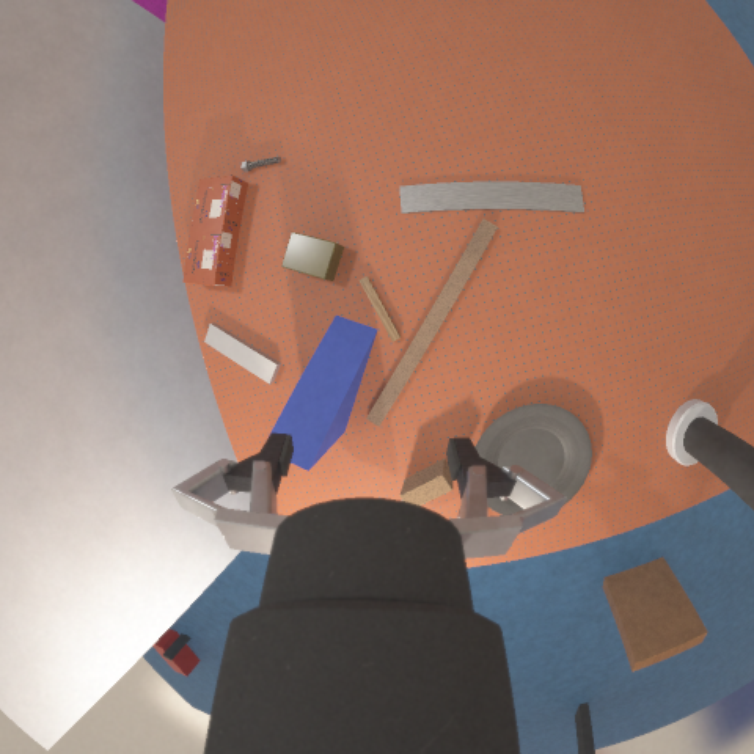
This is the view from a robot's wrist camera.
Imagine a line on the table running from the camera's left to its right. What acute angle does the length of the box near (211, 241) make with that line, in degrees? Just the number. 80
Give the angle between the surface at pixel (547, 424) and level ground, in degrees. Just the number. 20
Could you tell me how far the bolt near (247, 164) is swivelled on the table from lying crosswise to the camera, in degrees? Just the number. 2
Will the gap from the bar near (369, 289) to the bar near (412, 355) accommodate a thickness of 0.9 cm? Yes.
